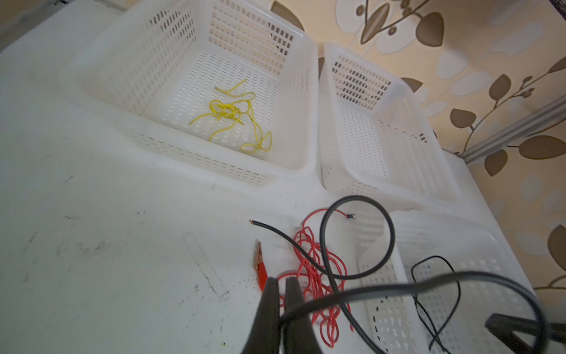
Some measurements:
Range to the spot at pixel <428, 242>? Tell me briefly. Close to 13.1 inches.
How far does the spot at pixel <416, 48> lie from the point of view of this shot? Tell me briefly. 18.1 inches, roughly.
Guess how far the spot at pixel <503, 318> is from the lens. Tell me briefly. Estimated at 6.5 inches.
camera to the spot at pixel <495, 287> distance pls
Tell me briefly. Maybe 12.4 inches.
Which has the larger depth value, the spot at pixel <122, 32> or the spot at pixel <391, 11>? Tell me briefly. It would be the spot at pixel <391, 11>.
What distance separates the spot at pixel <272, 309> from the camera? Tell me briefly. 2.8 inches.
